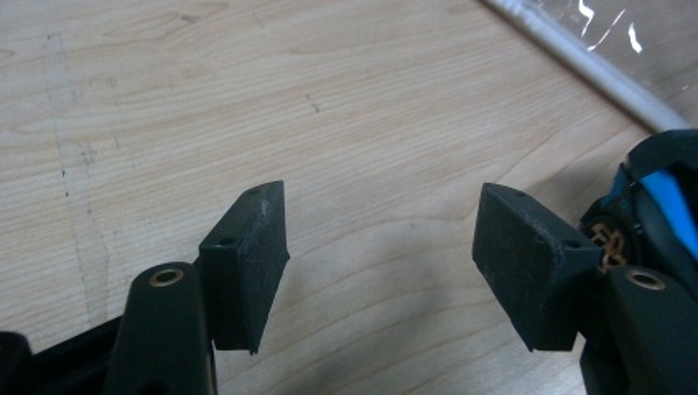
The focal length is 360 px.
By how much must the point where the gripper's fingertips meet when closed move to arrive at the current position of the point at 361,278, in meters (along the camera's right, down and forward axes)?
(-0.006, 0.021, 0.006)

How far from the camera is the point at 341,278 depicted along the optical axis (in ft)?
0.387

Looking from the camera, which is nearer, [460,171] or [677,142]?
[677,142]

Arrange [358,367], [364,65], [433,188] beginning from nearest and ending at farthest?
[358,367], [433,188], [364,65]

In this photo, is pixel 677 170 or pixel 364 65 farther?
pixel 364 65

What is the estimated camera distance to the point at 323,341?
10.8 centimetres

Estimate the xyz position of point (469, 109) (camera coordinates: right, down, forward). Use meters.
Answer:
(0.054, -0.039, 0.157)

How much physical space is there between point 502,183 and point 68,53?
0.206 meters

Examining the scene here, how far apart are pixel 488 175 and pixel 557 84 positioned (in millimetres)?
68

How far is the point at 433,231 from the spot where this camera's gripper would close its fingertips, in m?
0.025

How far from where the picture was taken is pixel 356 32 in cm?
18.2

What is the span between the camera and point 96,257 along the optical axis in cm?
11.9

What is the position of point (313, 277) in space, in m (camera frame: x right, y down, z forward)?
(-0.011, 0.027, 0.118)

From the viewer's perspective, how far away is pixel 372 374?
10.4 centimetres

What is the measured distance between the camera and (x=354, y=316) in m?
0.112

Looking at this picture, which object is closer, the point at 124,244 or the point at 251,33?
the point at 124,244

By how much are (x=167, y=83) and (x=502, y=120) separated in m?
0.151

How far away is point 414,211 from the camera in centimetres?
13.1

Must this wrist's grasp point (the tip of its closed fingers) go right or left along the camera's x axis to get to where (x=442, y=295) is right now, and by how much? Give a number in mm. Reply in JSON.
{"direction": "right", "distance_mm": 20}

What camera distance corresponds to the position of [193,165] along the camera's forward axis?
139 millimetres

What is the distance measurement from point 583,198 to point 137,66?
20.1cm

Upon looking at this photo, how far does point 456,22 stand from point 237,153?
0.445ft

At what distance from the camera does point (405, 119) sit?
15.3cm

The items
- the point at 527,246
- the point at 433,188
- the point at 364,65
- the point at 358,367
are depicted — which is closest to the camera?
the point at 527,246

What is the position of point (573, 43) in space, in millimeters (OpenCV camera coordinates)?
(112, -76, 175)

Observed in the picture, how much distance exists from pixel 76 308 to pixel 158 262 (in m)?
0.026

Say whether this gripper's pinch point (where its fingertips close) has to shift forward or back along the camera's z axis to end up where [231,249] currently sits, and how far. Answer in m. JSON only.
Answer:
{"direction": "back", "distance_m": 0.045}
